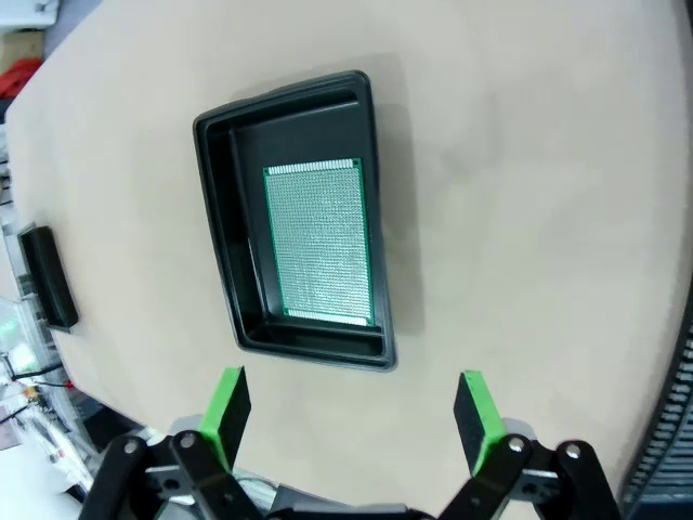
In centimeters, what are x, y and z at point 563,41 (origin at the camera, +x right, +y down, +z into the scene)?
(12.3, -12.9, 16.6)

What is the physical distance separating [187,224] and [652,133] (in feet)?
1.21

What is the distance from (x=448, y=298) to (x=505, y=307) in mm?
38

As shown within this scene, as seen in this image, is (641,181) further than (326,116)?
No

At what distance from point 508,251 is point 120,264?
41.8cm

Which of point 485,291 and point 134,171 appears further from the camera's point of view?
point 134,171

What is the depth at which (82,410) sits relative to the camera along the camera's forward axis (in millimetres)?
1451

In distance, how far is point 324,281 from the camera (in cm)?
28.9

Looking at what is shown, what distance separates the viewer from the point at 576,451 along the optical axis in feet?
0.28

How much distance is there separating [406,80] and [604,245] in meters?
0.16

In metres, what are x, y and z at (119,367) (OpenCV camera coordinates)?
(-0.346, 0.149, 0.509)

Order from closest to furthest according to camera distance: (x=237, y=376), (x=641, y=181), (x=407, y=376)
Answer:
(x=237, y=376) < (x=641, y=181) < (x=407, y=376)

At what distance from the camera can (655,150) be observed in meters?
0.16

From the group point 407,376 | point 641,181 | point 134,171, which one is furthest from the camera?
point 134,171

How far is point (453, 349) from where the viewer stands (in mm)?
261

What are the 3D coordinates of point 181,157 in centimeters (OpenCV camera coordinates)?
(-14.7, -10.0, 31.4)

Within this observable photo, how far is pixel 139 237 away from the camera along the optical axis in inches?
14.93

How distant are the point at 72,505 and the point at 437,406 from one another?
0.78 metres

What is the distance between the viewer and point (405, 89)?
8.56 inches

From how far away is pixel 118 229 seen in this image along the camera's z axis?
1.291ft

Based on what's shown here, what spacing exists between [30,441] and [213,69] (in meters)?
3.17

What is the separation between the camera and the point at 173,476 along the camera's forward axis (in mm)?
87

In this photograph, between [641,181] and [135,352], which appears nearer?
[641,181]
